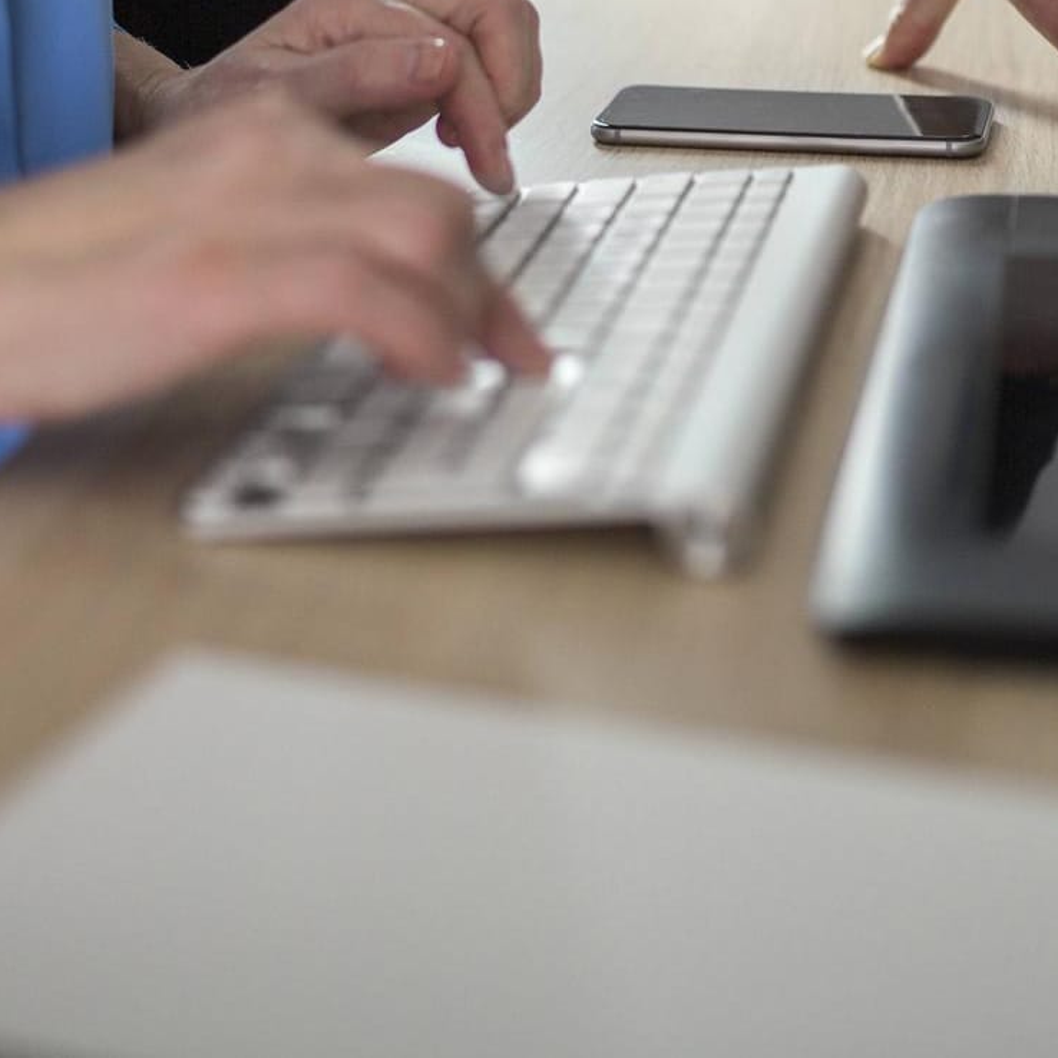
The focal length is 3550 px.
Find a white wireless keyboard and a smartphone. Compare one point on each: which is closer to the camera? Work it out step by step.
White wireless keyboard: at (614, 393), depth ≈ 87.0 cm
Smartphone: at (799, 121), depth ≈ 123.5 cm
Comparison: 87.0 < 123.5
Closer to the camera: white wireless keyboard
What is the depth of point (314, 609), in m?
0.81
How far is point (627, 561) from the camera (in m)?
0.83
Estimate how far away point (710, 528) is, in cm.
82.1
